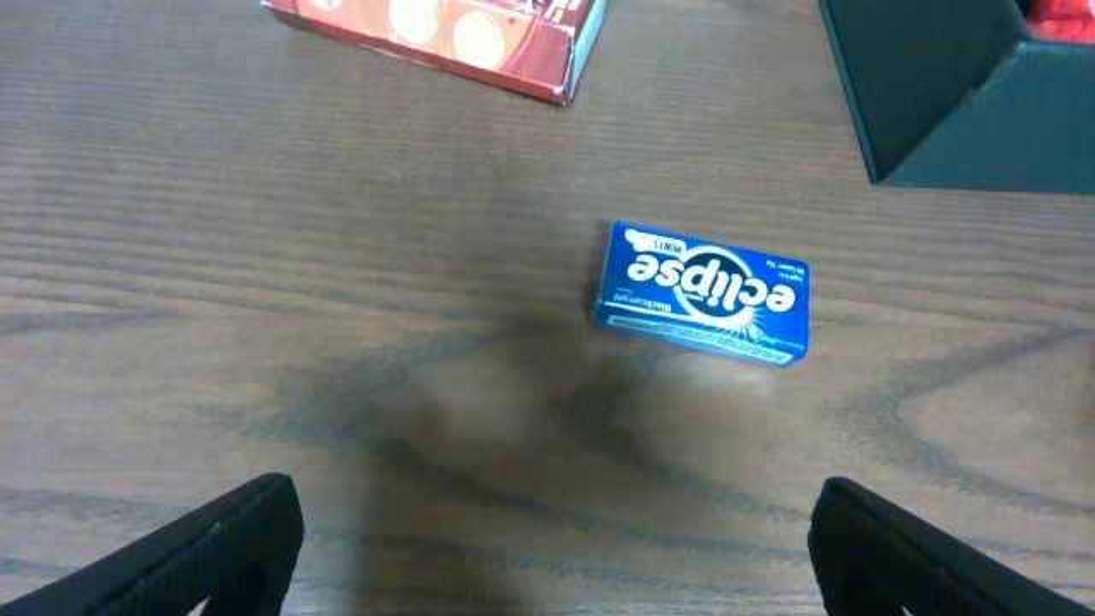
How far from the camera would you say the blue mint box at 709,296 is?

19.8 centimetres or so.

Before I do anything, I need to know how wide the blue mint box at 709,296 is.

3.9 centimetres or so.

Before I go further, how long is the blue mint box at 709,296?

around 7.5 centimetres

